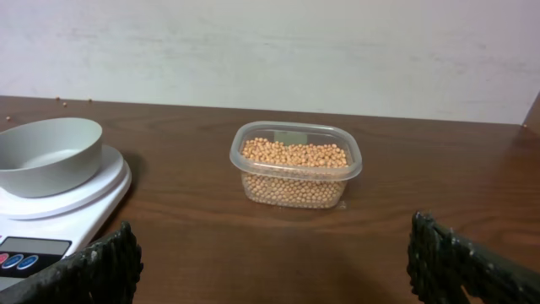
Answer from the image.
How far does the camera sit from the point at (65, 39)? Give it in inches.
About 21.9 inches.

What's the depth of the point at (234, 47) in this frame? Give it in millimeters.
Close to 554 millimeters.

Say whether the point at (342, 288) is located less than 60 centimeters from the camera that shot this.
Yep

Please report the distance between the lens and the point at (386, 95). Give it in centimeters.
It's roughly 59.2 centimeters from the lens.

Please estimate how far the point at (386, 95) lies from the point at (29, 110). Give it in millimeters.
Approximately 758 millimeters.

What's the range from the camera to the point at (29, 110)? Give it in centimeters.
About 56.9 centimeters.

